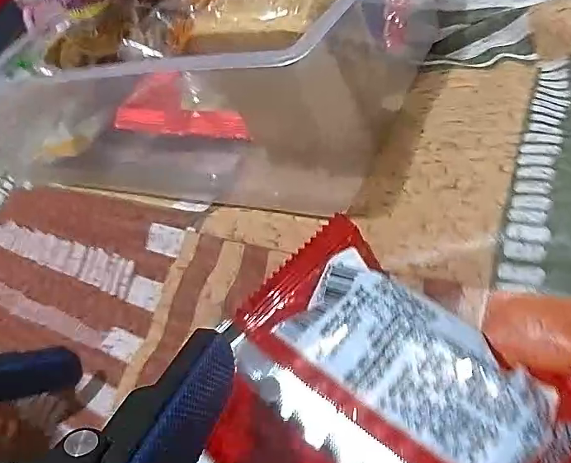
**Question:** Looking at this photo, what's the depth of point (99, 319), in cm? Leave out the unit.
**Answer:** 21.5

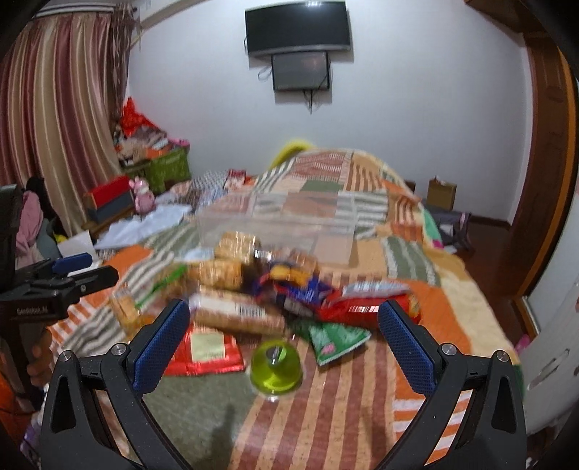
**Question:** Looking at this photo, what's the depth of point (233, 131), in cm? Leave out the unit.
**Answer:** 161.7

